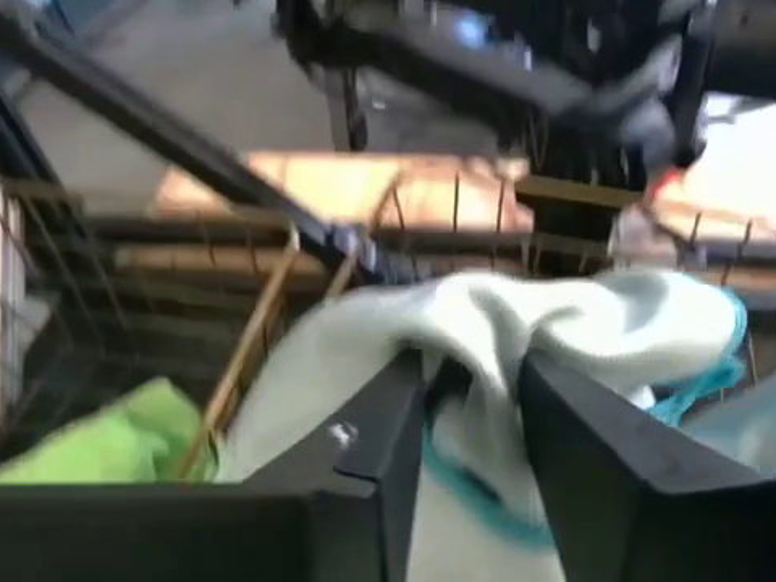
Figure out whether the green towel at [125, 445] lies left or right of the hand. Left
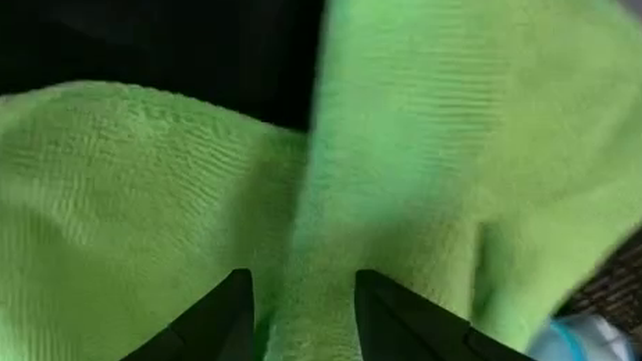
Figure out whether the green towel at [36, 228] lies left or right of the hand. Left
